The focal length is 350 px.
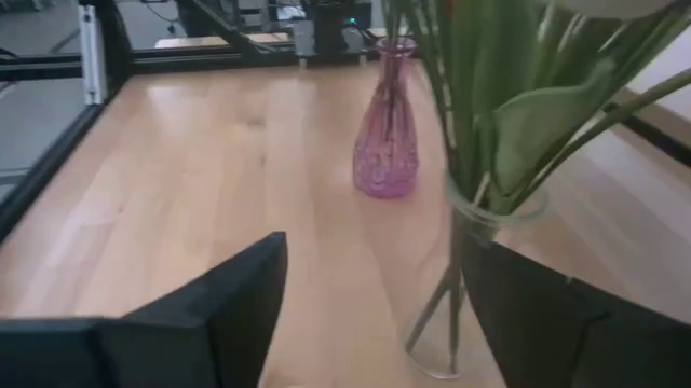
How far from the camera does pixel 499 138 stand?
0.104m

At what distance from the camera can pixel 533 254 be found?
302mm

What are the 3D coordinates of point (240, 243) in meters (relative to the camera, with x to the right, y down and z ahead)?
(-0.096, 0.044, 0.311)

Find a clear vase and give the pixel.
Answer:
[465, 282]

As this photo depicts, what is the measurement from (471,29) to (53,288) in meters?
0.343

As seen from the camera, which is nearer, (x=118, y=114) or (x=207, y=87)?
(x=118, y=114)

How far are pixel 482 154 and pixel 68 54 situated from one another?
2.336ft

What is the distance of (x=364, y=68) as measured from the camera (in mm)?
597

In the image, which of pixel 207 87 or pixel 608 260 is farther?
pixel 207 87

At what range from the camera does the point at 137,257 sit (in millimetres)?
298

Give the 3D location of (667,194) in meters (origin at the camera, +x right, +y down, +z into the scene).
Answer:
(0.330, 0.001, 0.361)

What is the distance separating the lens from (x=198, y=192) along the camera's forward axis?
361mm

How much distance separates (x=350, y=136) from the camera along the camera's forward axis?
0.440 meters

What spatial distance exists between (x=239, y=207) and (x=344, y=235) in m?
0.110

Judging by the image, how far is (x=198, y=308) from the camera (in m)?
0.062

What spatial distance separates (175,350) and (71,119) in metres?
0.562

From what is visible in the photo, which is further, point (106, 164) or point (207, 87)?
point (207, 87)

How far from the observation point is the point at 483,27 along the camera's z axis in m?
0.094
